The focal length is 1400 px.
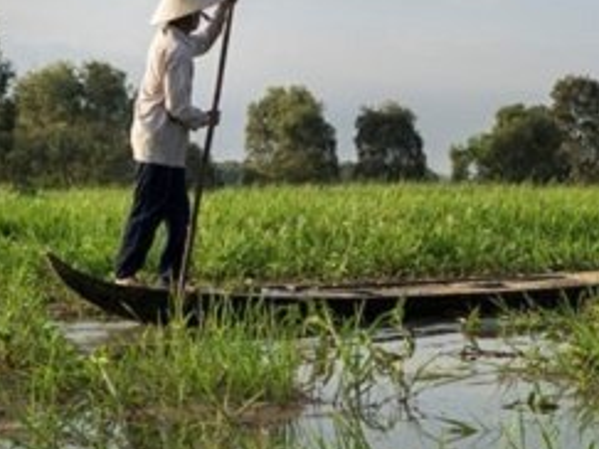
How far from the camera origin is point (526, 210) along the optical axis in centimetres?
1719

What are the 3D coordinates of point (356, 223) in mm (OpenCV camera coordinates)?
(617, -13, 15269)

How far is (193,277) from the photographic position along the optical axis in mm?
12966

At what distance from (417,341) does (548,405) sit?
9.26ft

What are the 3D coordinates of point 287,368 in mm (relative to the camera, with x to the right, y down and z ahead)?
(-54, 696, 6864)

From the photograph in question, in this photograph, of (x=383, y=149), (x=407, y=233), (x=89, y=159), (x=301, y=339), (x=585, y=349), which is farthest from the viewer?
(x=383, y=149)

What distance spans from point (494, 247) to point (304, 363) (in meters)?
7.06

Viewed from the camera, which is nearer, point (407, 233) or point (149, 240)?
point (149, 240)

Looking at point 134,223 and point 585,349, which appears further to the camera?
point 134,223

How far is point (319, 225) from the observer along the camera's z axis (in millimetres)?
15071

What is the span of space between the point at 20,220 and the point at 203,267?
3814mm

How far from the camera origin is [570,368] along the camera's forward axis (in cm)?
731

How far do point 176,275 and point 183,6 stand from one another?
197 cm

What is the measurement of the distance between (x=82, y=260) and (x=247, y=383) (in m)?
7.20

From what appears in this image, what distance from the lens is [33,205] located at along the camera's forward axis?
59.2 feet

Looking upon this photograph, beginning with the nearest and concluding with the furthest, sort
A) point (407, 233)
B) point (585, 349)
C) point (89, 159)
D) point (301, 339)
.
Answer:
point (585, 349)
point (301, 339)
point (407, 233)
point (89, 159)

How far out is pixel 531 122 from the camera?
6808 cm

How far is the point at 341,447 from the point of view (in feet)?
14.5

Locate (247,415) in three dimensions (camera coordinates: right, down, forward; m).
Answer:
(-0.23, 0.86, 6.41)

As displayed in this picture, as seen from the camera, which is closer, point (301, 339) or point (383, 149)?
point (301, 339)

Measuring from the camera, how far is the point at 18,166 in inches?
2271

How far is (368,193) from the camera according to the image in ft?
70.5

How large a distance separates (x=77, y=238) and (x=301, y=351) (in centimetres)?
690
